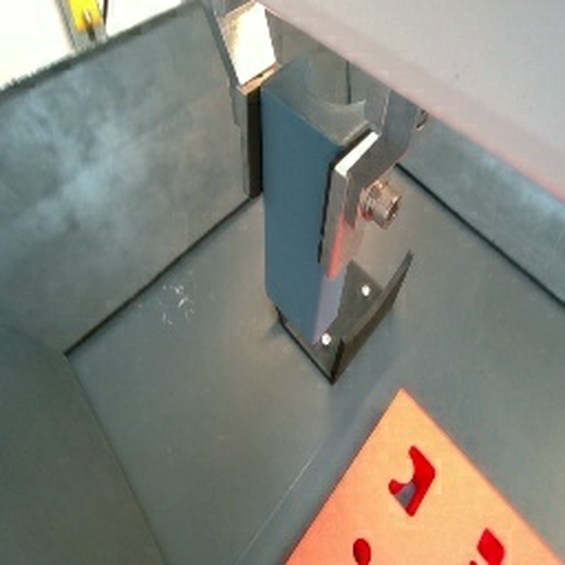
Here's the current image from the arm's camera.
How far is pixel column 25, row 241 from me, looking through this camera?
Roughly 36.5 cm.
In terms of distance from the camera, does pixel column 552, row 420 exceed pixel column 195, row 43? Write 1 for yes and 0 for no.
0
I want to know how far pixel column 135, row 137 is from the camera.
Roughly 42.0 cm.
What's the range from the camera to pixel column 314, row 232?
Roughly 14.2 cm.
Ranking pixel column 248, row 60 and pixel column 259, row 182 by distance from the camera, which comes out farther?
Pixel column 259, row 182.
Between pixel column 135, row 137 and pixel column 248, row 60, what's the distance?
Roughly 34.4 cm.
Pixel column 314, row 232 to pixel column 259, row 182, how far?
Roughly 3.2 cm.
